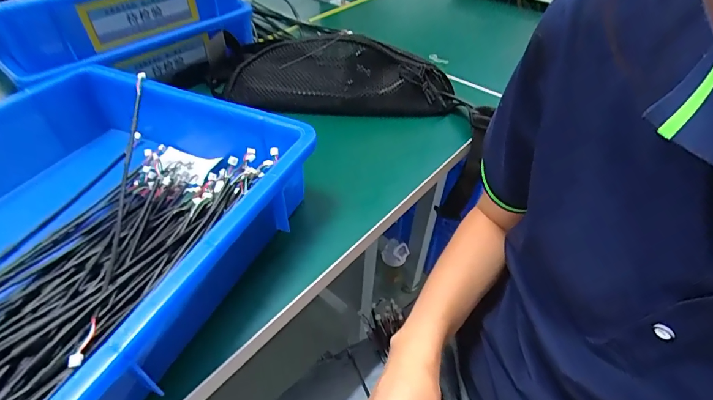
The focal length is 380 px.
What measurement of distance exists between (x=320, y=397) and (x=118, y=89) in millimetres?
398

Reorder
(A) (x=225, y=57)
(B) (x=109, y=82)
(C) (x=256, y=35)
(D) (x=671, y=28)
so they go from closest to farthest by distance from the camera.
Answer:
(D) (x=671, y=28) → (B) (x=109, y=82) → (A) (x=225, y=57) → (C) (x=256, y=35)

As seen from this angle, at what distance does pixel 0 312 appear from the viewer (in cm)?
27.2

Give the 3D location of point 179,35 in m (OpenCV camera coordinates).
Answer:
(-0.222, -0.208, 0.483)

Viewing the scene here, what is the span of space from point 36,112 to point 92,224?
0.495 ft

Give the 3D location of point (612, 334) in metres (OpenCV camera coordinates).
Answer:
(0.187, 0.098, 0.280)

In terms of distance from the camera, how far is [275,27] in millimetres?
677

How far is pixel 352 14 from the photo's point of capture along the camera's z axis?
32.87 inches

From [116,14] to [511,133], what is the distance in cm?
44.3

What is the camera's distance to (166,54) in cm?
48.3

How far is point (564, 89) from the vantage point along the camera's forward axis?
25.4cm

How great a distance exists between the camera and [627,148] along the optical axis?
0.228 metres

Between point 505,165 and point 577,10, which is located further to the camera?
point 505,165

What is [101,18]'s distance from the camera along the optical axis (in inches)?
16.72

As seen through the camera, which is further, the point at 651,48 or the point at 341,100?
the point at 341,100

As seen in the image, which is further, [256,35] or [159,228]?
[256,35]

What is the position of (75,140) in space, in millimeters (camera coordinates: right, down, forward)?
(-312, -66, 427)

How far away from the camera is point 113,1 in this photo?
0.428 metres

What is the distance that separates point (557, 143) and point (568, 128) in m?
0.012

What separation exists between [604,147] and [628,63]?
50mm

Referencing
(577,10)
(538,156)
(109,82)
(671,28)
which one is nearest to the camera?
(671,28)

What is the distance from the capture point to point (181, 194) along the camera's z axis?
36.4cm

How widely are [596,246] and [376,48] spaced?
1.074ft
